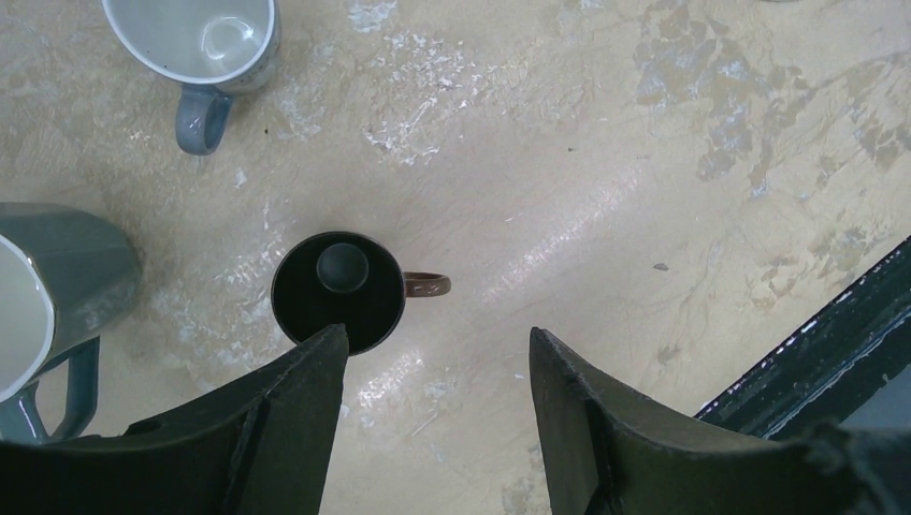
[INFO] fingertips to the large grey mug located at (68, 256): 17.8 cm
